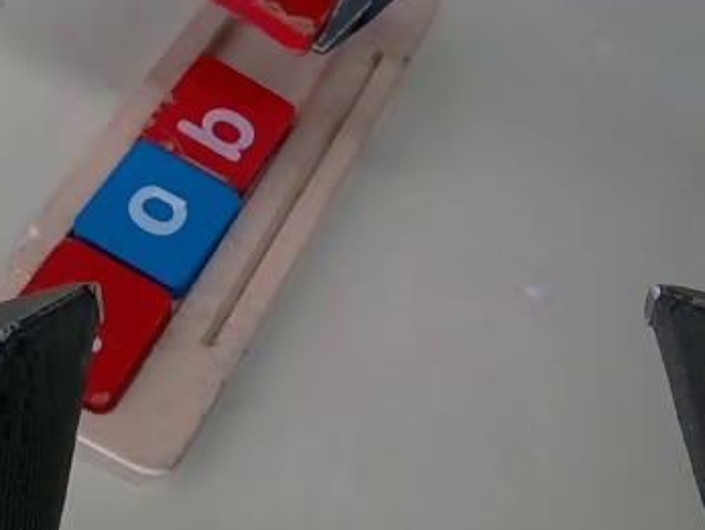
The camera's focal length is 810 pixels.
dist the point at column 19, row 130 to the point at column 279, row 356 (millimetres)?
87 mm
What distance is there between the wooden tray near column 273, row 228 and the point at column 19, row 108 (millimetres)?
72 mm
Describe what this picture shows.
A robot gripper is above a pale surface with a light wooden tray holding red and blue letter tiles, while another dark tool or gripper tip is next to a red piece at the top.
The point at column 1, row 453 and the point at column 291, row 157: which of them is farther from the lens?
The point at column 291, row 157
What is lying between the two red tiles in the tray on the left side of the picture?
A blue letter tile
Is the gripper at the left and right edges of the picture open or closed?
Open
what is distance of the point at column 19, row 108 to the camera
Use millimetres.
198 mm
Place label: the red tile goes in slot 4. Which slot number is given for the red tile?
The red tile goes in slot 4.
